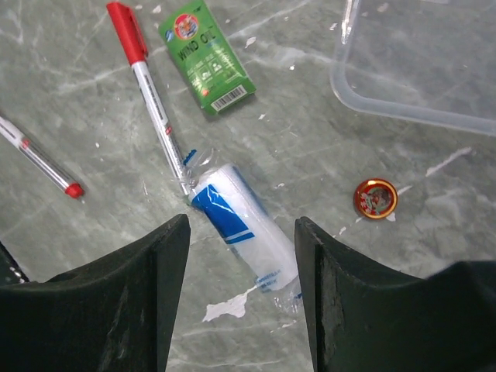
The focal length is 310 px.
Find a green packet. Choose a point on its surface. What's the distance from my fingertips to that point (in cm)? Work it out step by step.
Where the fingertips would meet: pixel (247, 218), depth: about 14.9 cm
Green packet: pixel (200, 50), depth: about 17.9 cm
Forward = object depth - fingertip depth = 17.9 - 14.9 = 3.0 cm
Right of the fingertips: about -2.8 cm
Down from the fingertips: about -9.5 cm
Straight-line distance = sqrt(forward^2 + right^2 + down^2) = sqrt(3.0^2 + (-2.8)^2 + (-9.5)^2) = 10.3 cm
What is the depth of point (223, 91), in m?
0.181
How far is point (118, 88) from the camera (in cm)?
21.1
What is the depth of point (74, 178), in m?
0.224
